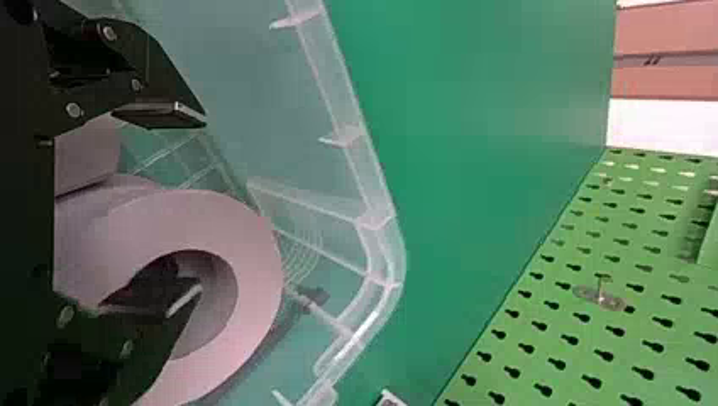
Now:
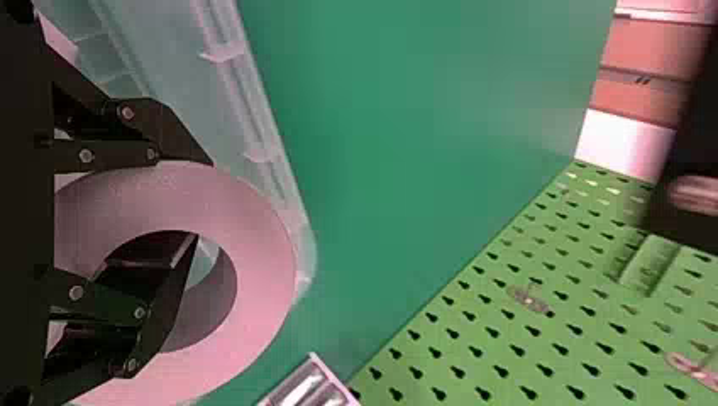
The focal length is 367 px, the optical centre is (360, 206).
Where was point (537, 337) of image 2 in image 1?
[623, 337]
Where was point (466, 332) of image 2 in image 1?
[541, 344]
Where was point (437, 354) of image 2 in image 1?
[515, 373]
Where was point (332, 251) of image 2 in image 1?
hidden
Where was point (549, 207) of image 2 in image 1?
[594, 198]
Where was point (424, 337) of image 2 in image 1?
[495, 357]
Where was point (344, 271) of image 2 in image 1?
[404, 293]
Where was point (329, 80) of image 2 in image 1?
[364, 90]
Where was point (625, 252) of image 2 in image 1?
[692, 230]
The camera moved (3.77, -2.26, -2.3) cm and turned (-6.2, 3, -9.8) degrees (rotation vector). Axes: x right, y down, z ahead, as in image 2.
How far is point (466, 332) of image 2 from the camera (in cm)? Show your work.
Match in image 1: (541, 344)
Lens distortion: small
Corrected for the turn = (541, 344) rotated by (6.2, -3, 9.8) degrees = (491, 323)
Shift in x = 491 - 466 = 25 px
Pixels from centre = 491 - 360 = 131 px
Depth = (focal length × move right - pixels from centre × move ahead) / shift = (367 × 3.77 - 131 × (-2.3)) / 25 = (1383.59 - (-301.3)) / 25 = 1684.89 / 25 = 67.4 cm
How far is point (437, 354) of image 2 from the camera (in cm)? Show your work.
Match in image 1: (515, 373)
Lens distortion: small
Corrected for the turn = (515, 373) rotated by (6.2, -3, 9.8) degrees = (461, 345)
Shift in x = 461 - 437 = 24 px
Pixels from centre = 461 - 360 = 101 px
Depth = (focal length × move right - pixels from centre × move ahead) / shift = (367 × 3.77 - 101 × (-2.3)) / 24 = (1383.59 - (-232.3)) / 24 = 1615.89 / 24 = 67.3 cm
